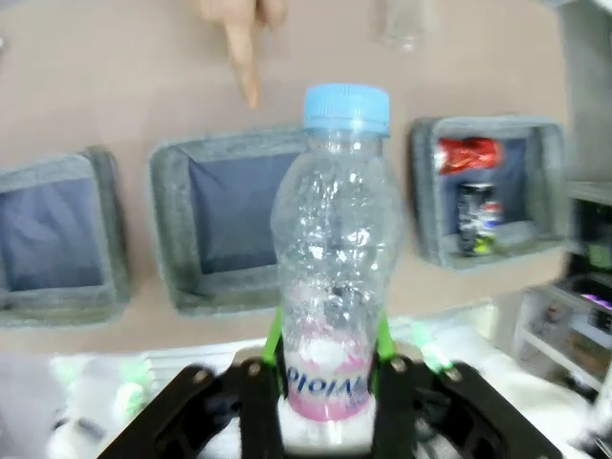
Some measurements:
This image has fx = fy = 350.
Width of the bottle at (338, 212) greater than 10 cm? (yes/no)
no
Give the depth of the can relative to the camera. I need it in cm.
50.1 cm
